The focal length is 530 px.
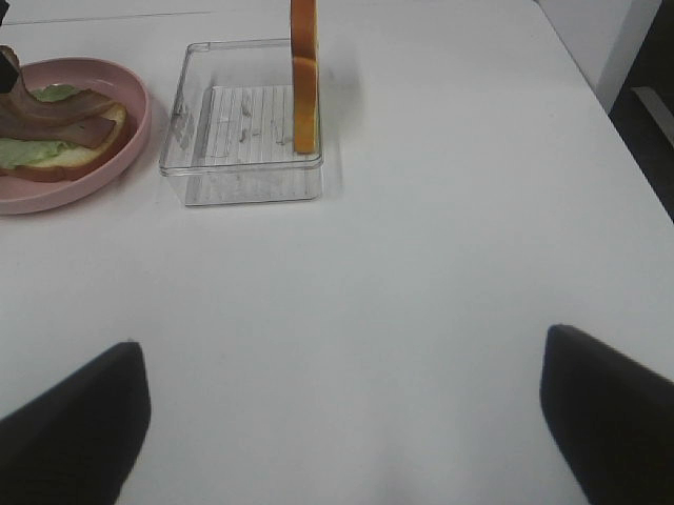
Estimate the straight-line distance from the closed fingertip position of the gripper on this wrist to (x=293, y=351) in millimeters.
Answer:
250

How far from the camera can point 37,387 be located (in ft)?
1.16

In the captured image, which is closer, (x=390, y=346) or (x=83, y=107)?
(x=390, y=346)

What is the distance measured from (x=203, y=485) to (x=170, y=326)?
0.375 feet

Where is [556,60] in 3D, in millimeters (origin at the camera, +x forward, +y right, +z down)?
(580, 239, -190)

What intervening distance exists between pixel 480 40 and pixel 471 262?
0.32 meters

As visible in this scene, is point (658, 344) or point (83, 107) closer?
point (658, 344)

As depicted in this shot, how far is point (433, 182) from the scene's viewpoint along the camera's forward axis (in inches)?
18.34

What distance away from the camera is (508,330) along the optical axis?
369 mm

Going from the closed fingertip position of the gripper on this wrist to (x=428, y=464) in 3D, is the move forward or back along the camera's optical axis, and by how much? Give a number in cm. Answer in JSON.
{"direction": "forward", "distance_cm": 19.3}

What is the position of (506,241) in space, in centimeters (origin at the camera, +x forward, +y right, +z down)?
(42.0, 13.5, 0.6)

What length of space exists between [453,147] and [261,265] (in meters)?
0.21

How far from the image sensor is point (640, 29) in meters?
0.49

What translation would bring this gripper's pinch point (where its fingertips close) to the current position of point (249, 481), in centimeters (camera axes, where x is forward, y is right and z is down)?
(19.0, -5.2, 11.3)

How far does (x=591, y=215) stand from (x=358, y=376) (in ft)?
0.79

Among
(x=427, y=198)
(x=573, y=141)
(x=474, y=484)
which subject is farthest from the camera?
(x=573, y=141)

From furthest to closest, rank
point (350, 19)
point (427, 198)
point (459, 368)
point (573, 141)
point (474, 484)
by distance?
1. point (350, 19)
2. point (573, 141)
3. point (427, 198)
4. point (459, 368)
5. point (474, 484)

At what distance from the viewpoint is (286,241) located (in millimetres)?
427

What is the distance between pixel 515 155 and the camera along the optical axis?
48.6 cm

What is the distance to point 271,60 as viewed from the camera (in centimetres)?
55.7

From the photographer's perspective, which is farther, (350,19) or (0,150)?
(350,19)

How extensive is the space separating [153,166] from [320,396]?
0.28 meters

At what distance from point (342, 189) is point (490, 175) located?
0.13 m

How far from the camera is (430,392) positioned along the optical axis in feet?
1.12

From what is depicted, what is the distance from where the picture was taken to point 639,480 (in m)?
0.09

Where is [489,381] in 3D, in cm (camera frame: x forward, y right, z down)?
(34.5, 9.9, 9.6)

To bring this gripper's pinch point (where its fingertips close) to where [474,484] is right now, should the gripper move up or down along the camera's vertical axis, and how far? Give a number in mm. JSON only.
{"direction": "down", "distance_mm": 113}
